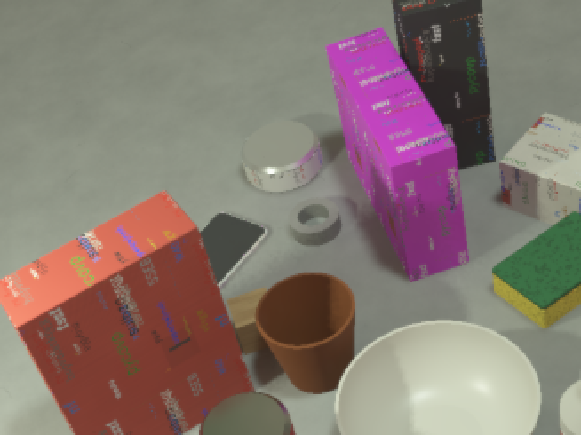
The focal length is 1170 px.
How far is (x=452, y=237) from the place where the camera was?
3.611ft

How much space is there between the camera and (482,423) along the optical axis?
988mm

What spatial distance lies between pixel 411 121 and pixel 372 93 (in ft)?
0.197

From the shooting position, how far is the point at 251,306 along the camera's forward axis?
1.090 meters

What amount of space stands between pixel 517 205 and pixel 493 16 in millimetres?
336

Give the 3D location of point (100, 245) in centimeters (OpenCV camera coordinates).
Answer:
(-15.1, 2.3, 92.7)

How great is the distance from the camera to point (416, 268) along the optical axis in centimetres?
111.6

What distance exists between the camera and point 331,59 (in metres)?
1.165

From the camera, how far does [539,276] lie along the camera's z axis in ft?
3.469

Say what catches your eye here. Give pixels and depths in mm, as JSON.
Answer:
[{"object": "box", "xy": [400, 153], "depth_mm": 1035}, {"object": "can", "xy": [281, 157], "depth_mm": 1244}, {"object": "bowl", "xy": [437, 405], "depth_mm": 1010}]

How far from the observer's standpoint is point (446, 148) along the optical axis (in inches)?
40.52

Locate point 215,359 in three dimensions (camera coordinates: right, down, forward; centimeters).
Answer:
(-6.5, 12.4, 101.5)

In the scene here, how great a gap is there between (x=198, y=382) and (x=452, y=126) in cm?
37.8

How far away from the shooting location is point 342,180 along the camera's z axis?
1.252 m
